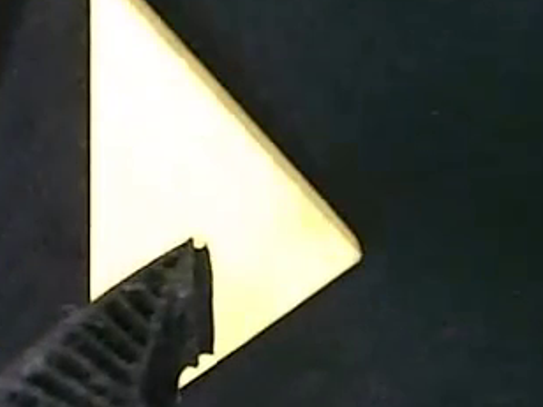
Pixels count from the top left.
What distance separates pixel (452, 377) from the camera? No need to be exact.
Answer:
168 mm
Is the separation between pixel (80, 27) and the camera under 310 mm?
Answer:
yes
Check whether the distance from the camera to pixel (55, 36) exceeds 100 mm.
Answer:
yes
How far is it from pixel (55, 36) over to pixel (16, 37)? No need to be exact.
Answer:
7 mm
Is pixel (501, 136) less than 190 mm from the camera?
Answer:
yes
